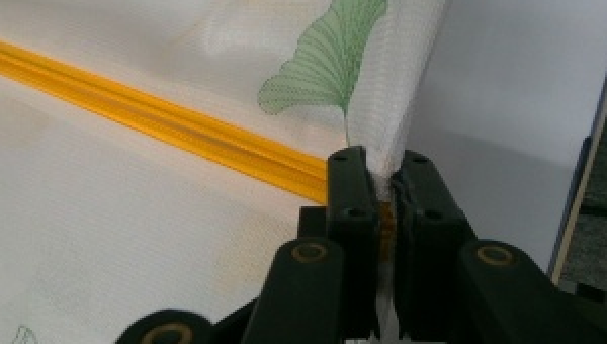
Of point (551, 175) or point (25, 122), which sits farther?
point (25, 122)

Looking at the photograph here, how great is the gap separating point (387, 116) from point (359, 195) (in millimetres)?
25

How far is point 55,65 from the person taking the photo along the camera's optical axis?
6.43 inches

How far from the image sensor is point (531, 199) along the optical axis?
0.375ft

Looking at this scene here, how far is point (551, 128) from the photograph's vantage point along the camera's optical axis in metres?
0.11

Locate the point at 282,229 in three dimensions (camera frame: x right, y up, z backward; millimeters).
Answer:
(-5, -15, -119)

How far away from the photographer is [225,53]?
0.444ft

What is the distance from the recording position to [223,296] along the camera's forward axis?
12.4 centimetres

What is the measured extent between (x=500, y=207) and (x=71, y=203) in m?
0.14

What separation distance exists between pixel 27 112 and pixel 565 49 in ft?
0.60

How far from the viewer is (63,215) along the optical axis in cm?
15.7

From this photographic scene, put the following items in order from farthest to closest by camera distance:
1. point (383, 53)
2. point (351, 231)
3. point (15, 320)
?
1. point (15, 320)
2. point (383, 53)
3. point (351, 231)

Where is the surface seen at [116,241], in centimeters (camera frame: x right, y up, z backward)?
(-5.9, -2.2, -14.4)

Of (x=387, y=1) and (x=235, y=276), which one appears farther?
(x=235, y=276)

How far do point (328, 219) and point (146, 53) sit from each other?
0.10 metres

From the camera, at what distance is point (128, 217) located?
0.472ft

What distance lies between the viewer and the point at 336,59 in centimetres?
11.3
